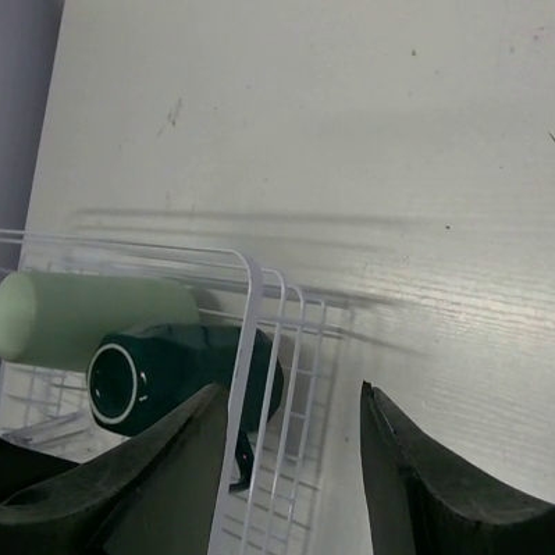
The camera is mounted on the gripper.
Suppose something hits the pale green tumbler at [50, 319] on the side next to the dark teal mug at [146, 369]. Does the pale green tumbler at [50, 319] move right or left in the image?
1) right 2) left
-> 2
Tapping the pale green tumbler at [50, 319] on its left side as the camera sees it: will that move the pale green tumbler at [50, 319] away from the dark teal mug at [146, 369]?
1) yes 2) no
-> 2
